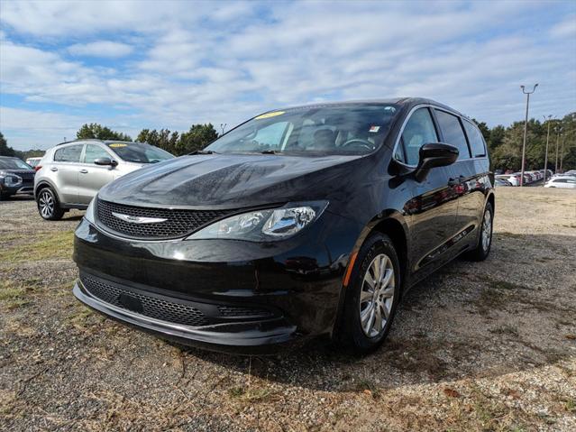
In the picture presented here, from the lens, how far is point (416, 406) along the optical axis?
2.11 metres

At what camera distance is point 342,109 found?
3.58 metres

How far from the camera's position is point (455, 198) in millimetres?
3867

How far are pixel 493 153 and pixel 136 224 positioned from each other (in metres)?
80.0

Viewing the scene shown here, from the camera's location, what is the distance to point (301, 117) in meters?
3.67

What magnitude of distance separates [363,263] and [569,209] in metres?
10.7

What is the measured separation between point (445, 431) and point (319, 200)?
118cm

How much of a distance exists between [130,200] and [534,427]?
228cm

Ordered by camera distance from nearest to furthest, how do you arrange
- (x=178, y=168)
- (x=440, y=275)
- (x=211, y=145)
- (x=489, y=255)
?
(x=178, y=168)
(x=211, y=145)
(x=440, y=275)
(x=489, y=255)

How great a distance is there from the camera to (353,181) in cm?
245

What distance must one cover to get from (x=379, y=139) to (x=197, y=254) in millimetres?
1539

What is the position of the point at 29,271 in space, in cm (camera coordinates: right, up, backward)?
(-255, -54, -433)

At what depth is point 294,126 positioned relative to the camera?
3.57 m

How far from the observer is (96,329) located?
2918mm

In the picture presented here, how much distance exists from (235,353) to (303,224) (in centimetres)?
69

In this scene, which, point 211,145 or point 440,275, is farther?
point 440,275

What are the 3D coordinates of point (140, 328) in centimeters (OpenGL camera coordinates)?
(-76, -58, -226)

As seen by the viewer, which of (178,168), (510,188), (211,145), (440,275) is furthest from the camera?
(510,188)

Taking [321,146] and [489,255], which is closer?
[321,146]

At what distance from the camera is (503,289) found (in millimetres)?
4047

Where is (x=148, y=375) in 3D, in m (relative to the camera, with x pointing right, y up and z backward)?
(-0.75, -0.86, -2.37)

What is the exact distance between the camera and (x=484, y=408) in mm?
2084
